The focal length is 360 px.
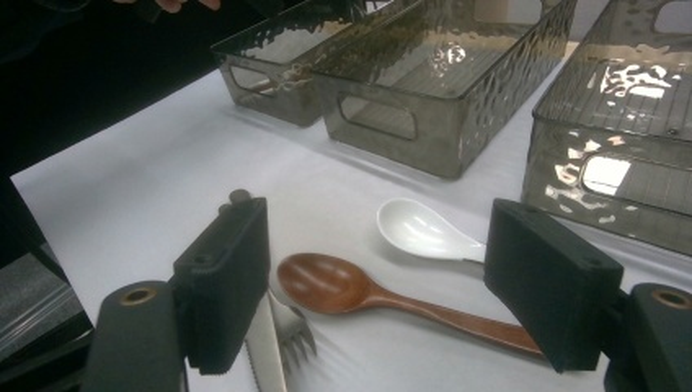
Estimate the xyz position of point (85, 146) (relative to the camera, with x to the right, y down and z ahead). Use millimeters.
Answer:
(-353, -68, 478)

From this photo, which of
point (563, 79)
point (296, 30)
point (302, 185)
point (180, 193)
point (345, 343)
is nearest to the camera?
point (345, 343)

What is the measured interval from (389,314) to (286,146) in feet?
0.745

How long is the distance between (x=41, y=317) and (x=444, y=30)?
1368 millimetres

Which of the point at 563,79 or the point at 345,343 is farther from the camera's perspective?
the point at 563,79

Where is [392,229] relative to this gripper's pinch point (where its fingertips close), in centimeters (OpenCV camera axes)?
(2.5, 1.7, 14.0)

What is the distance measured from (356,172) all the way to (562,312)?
0.265m

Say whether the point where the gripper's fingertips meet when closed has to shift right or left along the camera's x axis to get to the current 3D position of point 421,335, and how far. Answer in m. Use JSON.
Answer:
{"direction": "right", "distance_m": 0.036}

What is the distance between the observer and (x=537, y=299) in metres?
0.079

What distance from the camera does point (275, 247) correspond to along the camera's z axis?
11.07 inches

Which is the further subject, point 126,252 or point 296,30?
point 296,30

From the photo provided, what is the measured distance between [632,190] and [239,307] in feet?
0.756

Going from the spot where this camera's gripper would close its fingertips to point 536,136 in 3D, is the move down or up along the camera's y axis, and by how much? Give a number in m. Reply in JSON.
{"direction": "up", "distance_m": 0.044}

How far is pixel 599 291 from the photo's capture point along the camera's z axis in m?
0.066

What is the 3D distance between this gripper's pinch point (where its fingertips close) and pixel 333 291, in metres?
0.123

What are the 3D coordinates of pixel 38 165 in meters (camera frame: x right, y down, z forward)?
(-0.403, -0.040, 0.462)

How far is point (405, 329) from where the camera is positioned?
21.3cm

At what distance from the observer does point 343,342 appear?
215 mm

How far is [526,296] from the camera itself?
0.270 feet

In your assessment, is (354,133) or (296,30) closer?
(354,133)

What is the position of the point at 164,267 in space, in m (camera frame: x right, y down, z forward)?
(-0.148, 0.058, 0.289)

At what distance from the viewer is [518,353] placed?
191mm

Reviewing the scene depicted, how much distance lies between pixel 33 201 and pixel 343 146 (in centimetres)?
36.0

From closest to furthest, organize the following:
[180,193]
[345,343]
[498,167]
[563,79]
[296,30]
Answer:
[345,343] → [563,79] → [498,167] → [180,193] → [296,30]

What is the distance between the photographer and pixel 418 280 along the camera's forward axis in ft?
0.773

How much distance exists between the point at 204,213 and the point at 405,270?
0.641ft

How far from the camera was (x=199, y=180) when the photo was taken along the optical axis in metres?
0.369
